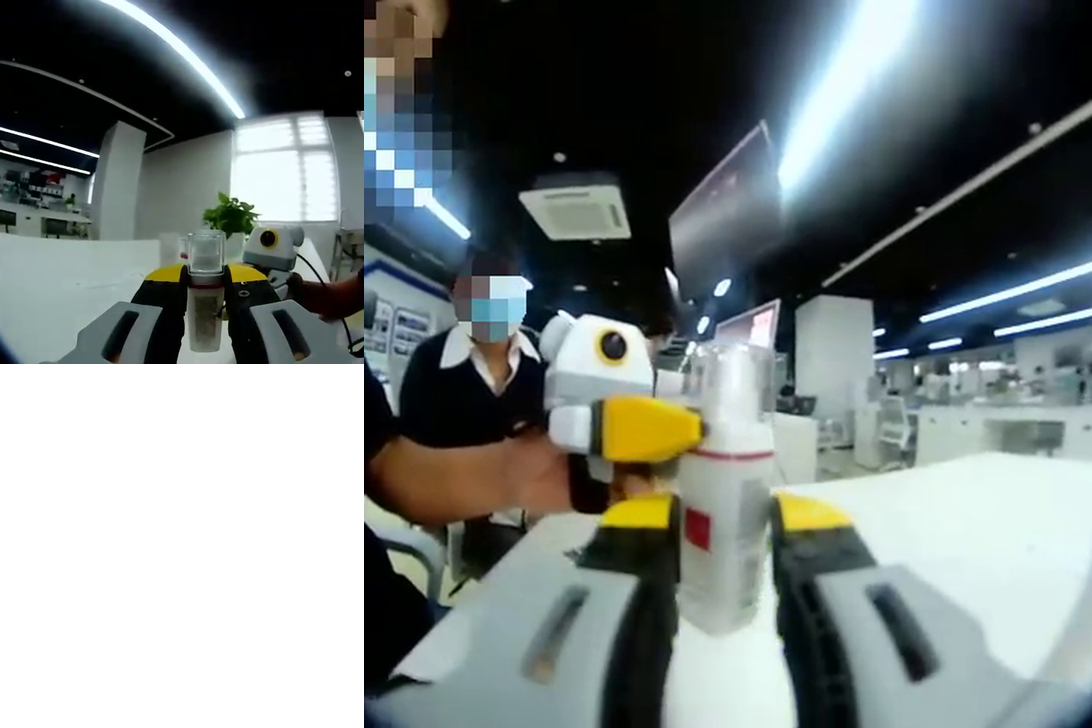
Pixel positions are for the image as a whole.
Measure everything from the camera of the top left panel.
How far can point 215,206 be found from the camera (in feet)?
8.898

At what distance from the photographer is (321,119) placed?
1.748 meters

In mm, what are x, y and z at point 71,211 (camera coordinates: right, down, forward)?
(-3350, 793, 3944)

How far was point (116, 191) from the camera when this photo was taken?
2.690m

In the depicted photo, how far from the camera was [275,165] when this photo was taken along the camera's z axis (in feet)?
7.229

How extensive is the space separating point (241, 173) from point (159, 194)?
76.46 inches

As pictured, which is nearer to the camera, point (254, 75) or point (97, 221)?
point (254, 75)

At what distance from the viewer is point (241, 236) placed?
35.51 inches

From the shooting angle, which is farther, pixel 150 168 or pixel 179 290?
pixel 150 168

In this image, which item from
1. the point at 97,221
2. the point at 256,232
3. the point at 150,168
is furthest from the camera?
the point at 150,168

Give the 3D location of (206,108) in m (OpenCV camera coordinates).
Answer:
(0.392, -1.327, 2.643)

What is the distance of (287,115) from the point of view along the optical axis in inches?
85.75

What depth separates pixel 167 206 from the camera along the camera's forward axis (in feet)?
11.244

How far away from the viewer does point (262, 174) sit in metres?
2.317

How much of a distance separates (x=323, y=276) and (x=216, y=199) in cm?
239.6

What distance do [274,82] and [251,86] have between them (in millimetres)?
386

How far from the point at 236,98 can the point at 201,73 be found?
1060mm

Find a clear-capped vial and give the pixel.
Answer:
(204,303)
